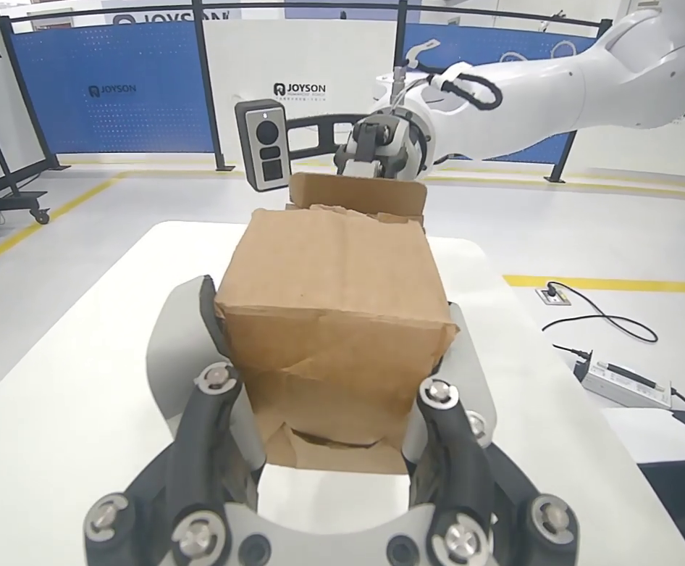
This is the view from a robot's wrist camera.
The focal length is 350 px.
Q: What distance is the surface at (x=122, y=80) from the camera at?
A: around 8.7 ft
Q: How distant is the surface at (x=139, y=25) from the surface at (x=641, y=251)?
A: around 12.0 ft
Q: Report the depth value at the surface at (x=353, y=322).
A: around 0.3 ft
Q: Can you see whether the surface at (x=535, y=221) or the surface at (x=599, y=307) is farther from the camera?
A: the surface at (x=535, y=221)
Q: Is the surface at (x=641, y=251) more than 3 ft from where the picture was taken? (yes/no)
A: yes
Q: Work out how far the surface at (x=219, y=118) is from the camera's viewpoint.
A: around 9.3 ft
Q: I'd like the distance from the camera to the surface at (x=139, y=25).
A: around 8.1 ft
